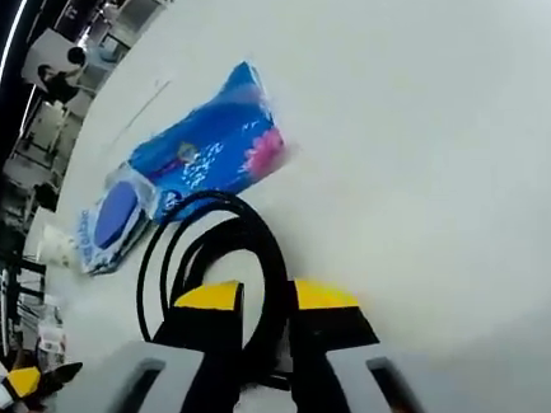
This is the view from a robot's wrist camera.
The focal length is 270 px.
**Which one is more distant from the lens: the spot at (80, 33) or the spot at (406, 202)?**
the spot at (80, 33)

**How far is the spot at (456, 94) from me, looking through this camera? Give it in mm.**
106 millimeters

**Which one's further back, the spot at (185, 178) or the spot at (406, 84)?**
the spot at (185, 178)

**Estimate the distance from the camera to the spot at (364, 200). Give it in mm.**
126 millimeters

